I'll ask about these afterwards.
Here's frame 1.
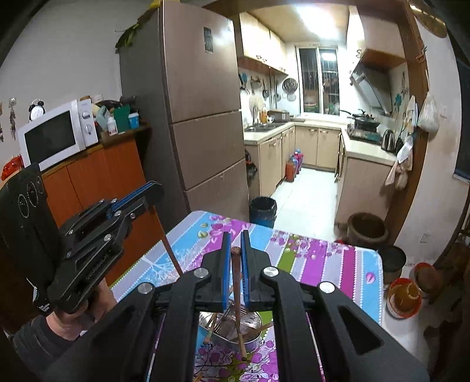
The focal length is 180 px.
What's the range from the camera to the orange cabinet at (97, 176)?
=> 68.5cm
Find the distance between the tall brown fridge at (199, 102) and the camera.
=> 82.4cm
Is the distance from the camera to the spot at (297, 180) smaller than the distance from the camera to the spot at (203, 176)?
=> nope
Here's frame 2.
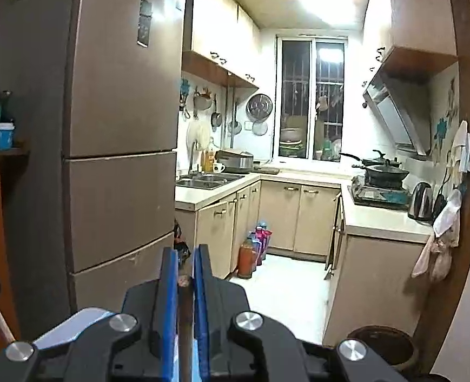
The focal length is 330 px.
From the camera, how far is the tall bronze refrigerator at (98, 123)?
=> 90.7cm
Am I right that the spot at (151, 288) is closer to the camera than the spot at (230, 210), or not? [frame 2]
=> yep
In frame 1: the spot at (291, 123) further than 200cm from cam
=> yep
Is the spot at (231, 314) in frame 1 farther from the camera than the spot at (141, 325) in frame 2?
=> yep
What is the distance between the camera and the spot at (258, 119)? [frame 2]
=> 350.6cm
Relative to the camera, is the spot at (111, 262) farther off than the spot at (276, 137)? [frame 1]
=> nope
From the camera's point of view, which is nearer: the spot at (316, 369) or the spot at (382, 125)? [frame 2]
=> the spot at (316, 369)
